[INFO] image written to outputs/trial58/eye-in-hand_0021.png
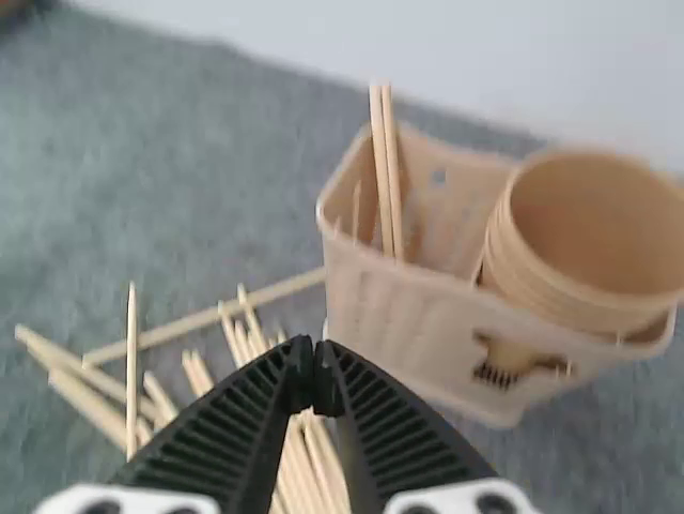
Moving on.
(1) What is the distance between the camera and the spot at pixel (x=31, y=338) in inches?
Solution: 12.8 inches
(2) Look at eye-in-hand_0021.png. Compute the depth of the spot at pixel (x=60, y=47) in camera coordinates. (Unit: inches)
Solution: 18.6 inches
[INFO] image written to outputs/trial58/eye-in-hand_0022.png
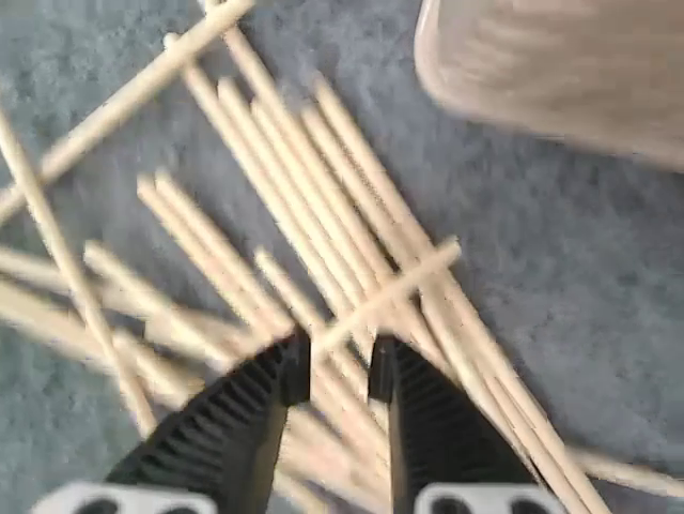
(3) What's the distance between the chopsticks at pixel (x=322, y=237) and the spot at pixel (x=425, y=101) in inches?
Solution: 2.1 inches
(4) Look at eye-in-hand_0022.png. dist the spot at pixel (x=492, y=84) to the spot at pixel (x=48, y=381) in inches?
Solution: 7.1 inches
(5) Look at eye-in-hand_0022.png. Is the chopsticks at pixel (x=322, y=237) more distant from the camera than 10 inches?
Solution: no
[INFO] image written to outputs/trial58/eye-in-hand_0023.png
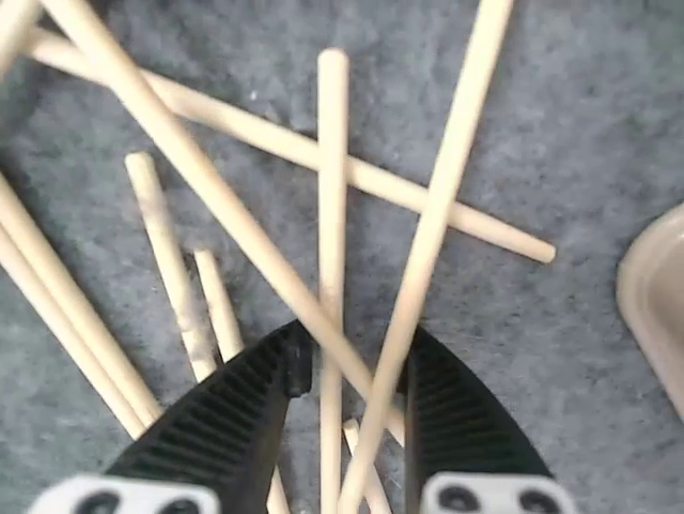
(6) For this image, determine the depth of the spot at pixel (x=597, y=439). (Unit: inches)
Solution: 5.5 inches
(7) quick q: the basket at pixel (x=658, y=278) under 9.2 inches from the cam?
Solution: yes
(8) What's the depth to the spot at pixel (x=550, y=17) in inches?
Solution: 4.1 inches
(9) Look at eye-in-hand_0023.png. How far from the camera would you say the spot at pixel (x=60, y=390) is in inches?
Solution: 5.1 inches
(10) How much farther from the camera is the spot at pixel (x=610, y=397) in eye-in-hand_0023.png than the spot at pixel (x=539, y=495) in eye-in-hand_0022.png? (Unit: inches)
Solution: 2.3 inches
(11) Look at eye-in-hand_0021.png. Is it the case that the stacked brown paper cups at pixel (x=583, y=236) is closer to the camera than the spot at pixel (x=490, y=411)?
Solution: yes
